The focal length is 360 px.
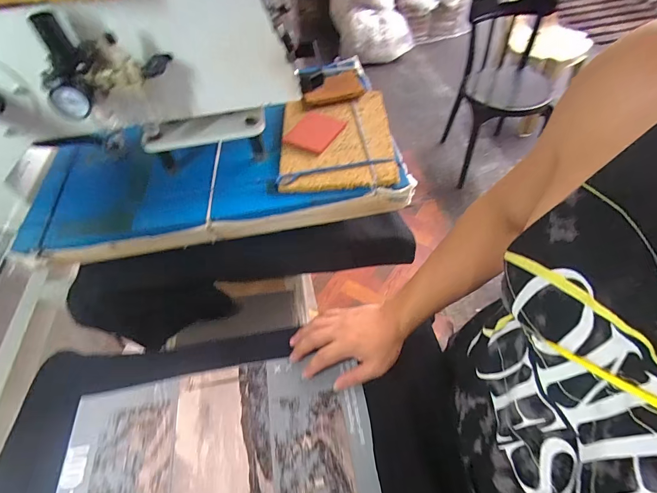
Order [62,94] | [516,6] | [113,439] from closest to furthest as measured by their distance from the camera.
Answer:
[62,94]
[113,439]
[516,6]

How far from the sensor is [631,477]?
196 millimetres

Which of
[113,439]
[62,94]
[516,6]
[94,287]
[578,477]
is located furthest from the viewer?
[516,6]

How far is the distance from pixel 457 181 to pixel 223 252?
5.822 ft

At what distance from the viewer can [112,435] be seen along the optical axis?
0.49 meters

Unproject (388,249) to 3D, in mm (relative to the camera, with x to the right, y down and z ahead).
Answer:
(119, 5, 702)

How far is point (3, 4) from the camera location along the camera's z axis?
38.7 centimetres

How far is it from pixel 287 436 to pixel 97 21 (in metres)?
0.57

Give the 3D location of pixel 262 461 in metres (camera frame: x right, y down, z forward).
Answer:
(-0.084, 0.272, 0.452)

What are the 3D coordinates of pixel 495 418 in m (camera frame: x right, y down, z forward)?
(0.160, 0.165, 0.342)

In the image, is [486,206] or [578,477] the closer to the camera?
[578,477]

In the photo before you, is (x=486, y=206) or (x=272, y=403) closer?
(x=486, y=206)

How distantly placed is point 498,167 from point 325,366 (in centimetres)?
206.8

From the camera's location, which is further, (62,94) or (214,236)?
(214,236)

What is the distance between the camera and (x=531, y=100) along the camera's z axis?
2.05m

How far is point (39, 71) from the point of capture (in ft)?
1.49

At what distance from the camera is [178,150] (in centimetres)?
57.2

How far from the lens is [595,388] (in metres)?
0.23

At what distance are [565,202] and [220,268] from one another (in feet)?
1.92

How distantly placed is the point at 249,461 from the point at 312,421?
0.09 metres

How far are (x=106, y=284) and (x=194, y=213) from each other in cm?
25.6

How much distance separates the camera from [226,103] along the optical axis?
23.10 inches

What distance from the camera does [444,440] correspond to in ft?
1.93
